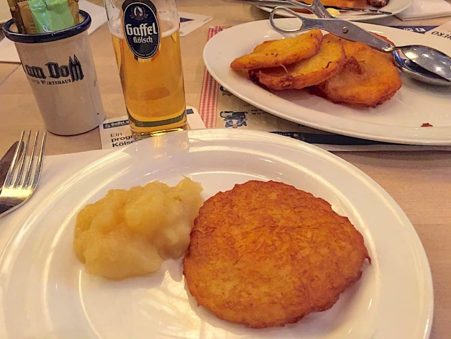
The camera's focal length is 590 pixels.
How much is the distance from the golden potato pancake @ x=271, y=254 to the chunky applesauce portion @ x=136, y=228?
9.1 cm
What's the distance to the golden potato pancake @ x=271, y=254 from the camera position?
38.3 cm
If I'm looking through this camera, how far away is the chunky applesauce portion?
39.2 cm
